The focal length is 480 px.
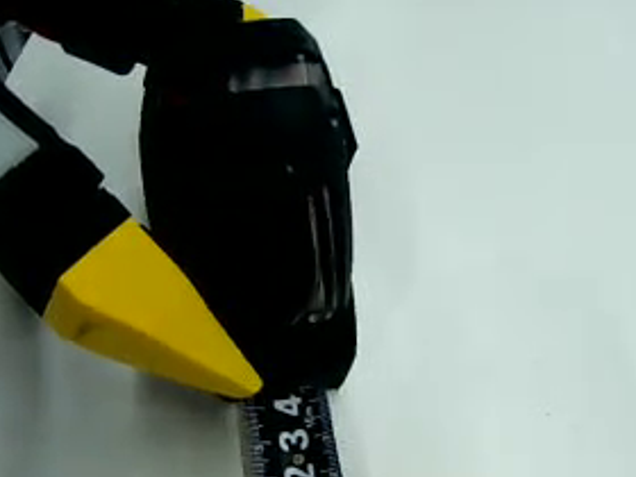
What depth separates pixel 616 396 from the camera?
134 mm

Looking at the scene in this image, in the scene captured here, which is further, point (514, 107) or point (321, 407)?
point (514, 107)

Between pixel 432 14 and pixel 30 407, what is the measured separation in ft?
0.944

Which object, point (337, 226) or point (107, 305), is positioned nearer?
point (107, 305)

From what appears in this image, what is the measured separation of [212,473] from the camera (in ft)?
0.415

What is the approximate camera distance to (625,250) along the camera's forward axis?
0.549 feet

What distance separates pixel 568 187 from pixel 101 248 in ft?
0.595

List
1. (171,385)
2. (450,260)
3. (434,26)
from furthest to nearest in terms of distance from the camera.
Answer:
(434,26) > (450,260) > (171,385)

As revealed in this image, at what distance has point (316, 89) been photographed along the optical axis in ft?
0.321

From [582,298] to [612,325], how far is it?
0.015 metres

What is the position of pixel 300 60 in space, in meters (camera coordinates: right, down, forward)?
(-0.003, -0.039, 0.101)

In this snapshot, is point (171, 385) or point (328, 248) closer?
point (328, 248)

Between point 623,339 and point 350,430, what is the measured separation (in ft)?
0.339

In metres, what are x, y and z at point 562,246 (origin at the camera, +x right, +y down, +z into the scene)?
(0.094, 0.001, 0.169)

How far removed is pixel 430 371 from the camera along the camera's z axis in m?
0.143

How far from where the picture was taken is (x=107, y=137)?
0.213m

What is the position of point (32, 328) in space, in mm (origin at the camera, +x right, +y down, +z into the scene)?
(-106, 31, 155)

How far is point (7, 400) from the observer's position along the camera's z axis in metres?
0.139

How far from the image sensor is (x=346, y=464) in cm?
12.8

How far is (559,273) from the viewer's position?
0.162 metres

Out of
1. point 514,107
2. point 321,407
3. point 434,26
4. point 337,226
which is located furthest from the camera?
point 434,26

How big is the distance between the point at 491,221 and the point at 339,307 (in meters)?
0.089
